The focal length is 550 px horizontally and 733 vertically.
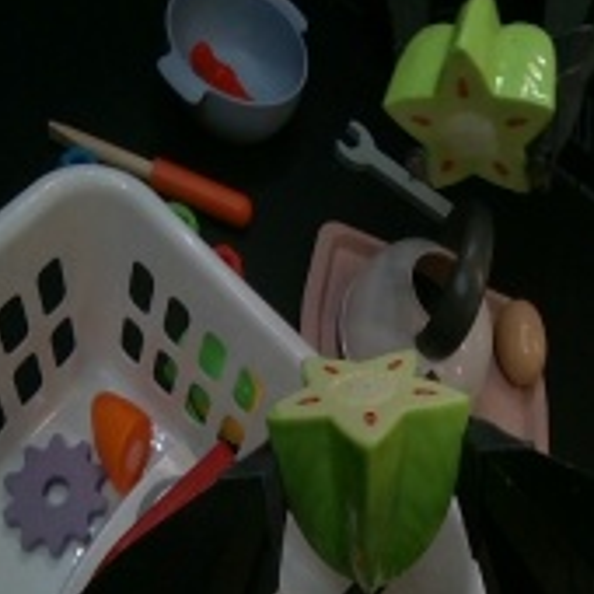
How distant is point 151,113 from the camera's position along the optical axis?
48.2cm

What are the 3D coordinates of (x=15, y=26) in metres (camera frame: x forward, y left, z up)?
(0.481, 0.224, 0.162)

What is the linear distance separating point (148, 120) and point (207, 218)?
0.083 metres

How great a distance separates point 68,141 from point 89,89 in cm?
4.9

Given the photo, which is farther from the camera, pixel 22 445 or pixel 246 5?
pixel 246 5

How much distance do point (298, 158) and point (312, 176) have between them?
0.058 feet

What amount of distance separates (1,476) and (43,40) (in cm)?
28.4

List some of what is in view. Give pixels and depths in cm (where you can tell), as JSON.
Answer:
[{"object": "blue bowl", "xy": [232, 40], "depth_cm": 53.6}, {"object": "wrench", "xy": [396, 165]}, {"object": "purple gear", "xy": [54, 494], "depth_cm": 32.7}]

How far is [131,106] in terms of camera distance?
47.8 centimetres

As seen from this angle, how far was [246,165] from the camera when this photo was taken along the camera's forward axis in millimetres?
486

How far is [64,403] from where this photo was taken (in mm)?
352

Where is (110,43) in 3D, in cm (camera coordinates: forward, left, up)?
(50.2, 15.8, 16.1)

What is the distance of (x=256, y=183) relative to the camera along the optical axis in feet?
1.581

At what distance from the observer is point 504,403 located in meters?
0.444

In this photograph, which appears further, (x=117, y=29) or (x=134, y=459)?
(x=117, y=29)

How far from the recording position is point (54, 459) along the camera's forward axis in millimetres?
330

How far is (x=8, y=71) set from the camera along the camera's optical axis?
0.459 m

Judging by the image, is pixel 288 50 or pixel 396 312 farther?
pixel 288 50
